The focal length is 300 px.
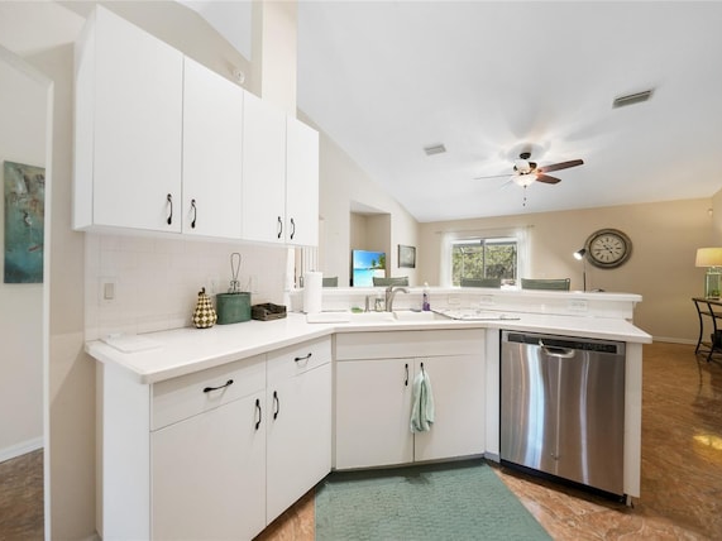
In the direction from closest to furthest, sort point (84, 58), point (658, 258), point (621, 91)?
point (84, 58) → point (621, 91) → point (658, 258)

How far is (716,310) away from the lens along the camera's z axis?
5103mm

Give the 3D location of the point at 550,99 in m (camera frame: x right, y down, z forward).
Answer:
(1.96, -1.78, 3.25)

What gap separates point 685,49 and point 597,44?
726mm

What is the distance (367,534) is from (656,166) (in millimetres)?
5848

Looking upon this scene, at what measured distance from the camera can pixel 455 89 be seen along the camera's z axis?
3.24 metres

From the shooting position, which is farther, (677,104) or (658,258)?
(658,258)

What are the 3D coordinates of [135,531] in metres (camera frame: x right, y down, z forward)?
(-0.79, 0.91, 1.03)

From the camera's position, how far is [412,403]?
1.80 metres

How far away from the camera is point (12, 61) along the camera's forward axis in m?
1.18

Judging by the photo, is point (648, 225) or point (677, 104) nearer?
point (677, 104)

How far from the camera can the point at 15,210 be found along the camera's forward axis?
185cm

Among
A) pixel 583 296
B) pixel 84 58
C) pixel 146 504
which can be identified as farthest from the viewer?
pixel 583 296

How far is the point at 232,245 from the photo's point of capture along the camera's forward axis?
1.89 meters

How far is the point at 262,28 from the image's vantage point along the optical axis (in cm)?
204

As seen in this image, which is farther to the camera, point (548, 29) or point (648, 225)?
point (648, 225)

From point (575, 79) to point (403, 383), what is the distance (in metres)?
3.28

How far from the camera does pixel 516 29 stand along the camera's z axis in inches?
100

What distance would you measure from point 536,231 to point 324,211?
460 centimetres

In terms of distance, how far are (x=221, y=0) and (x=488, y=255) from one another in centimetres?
650

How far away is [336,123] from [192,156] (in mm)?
3265

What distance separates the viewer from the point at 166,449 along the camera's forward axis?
100 centimetres

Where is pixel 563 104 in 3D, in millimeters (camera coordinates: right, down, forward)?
(2131, -1761, 3316)
